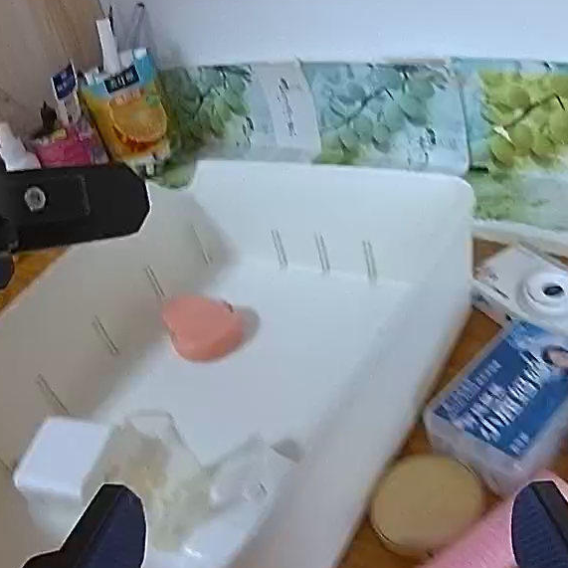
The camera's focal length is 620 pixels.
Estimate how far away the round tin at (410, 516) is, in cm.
29.1
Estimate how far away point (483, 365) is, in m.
0.304
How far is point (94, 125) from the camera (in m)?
0.590
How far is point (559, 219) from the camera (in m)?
0.430
